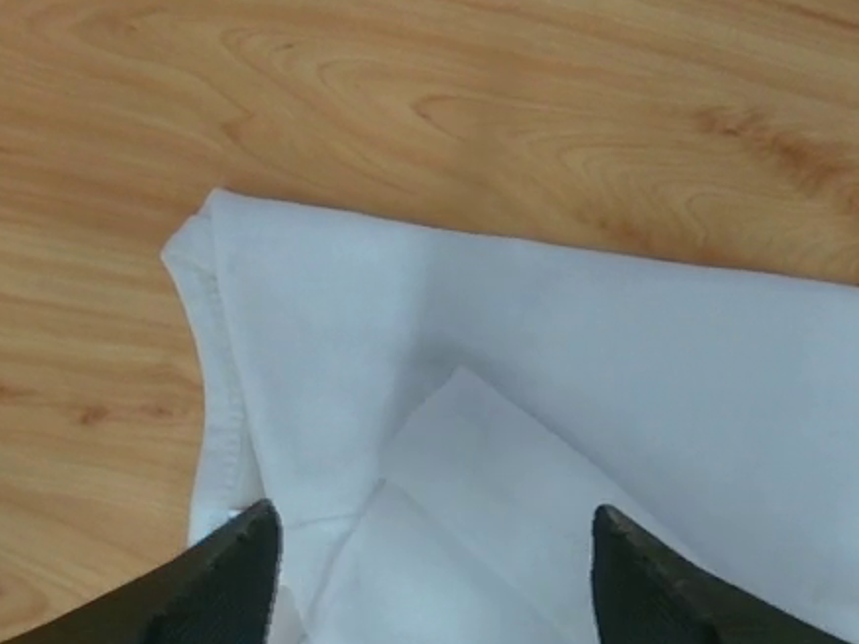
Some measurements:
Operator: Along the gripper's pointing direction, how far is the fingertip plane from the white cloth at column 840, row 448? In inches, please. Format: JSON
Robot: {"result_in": 2.5}
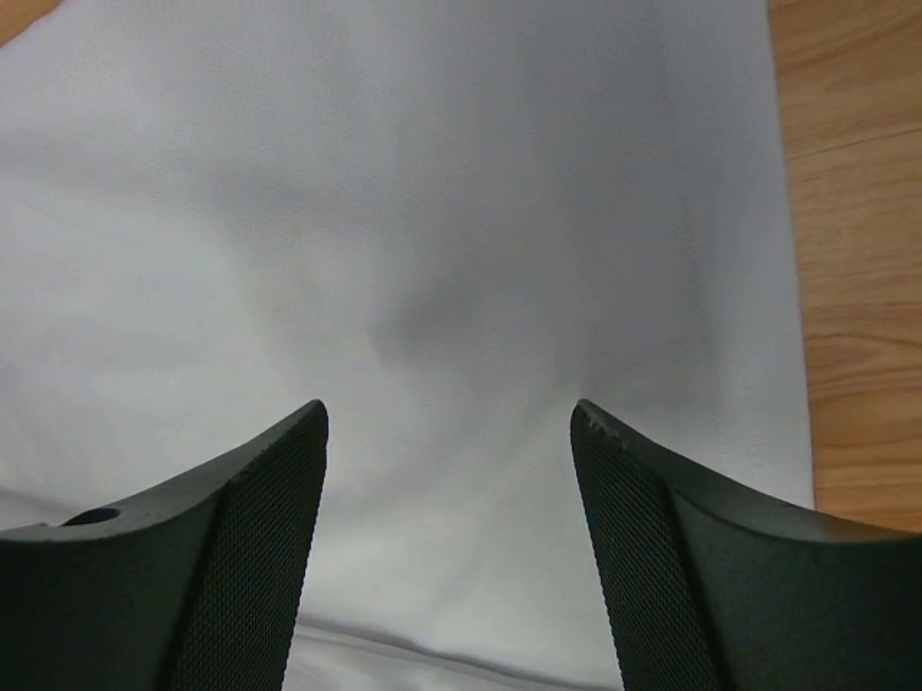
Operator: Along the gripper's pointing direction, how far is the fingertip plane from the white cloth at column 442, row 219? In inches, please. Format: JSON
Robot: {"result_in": 1.4}
